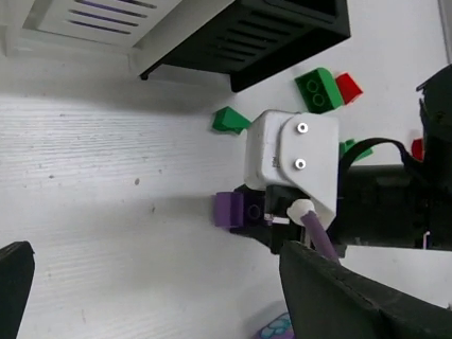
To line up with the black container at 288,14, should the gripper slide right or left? right
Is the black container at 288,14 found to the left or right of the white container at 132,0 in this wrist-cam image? right
